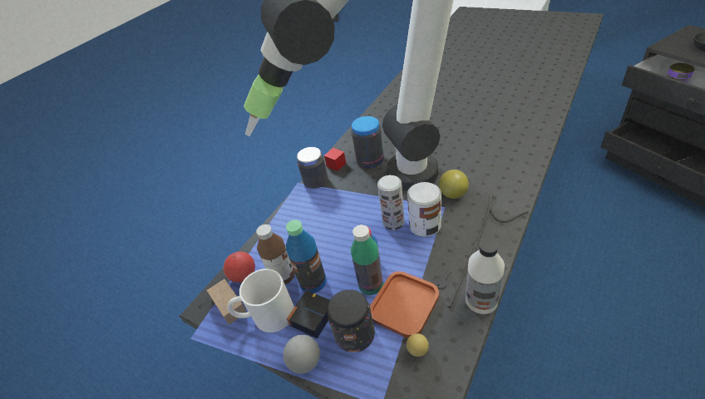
The camera is separated from the box @ [222, 298] by 0.876 metres.
Relative to the camera, the jar @ [312, 167] sits at a depth of 1.085 metres.
The jar @ [312, 167] lies at a distance from the spot at [589, 342] of about 1.150 metres.
The distance from the box @ [222, 298] to the spot at [278, 230] is 0.230 metres.
Out of the spot at [300, 110] and the spot at [249, 204], closest to the camera is the spot at [249, 204].
Of the spot at [310, 236] and the spot at [278, 230], the lower depth value goes to the spot at [310, 236].
Of the spot at [314, 228] and the spot at [589, 342], the shallower in depth is the spot at [314, 228].
